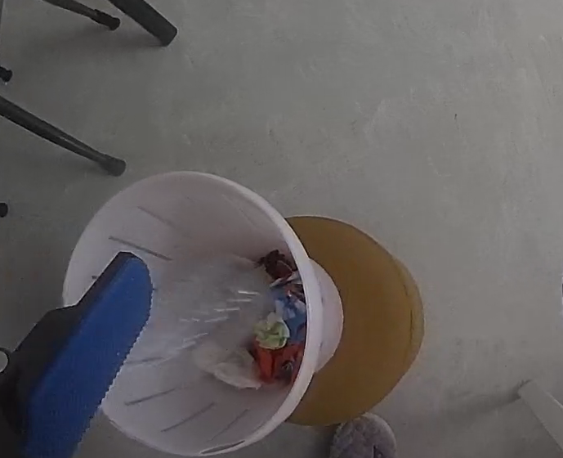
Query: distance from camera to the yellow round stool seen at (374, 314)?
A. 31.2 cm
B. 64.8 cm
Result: B. 64.8 cm
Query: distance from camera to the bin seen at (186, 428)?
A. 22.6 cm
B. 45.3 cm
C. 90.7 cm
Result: B. 45.3 cm
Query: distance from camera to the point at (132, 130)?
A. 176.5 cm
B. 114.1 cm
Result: B. 114.1 cm
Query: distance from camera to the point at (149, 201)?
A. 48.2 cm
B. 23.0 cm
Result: A. 48.2 cm
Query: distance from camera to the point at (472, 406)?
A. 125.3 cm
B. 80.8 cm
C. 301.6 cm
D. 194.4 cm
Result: B. 80.8 cm
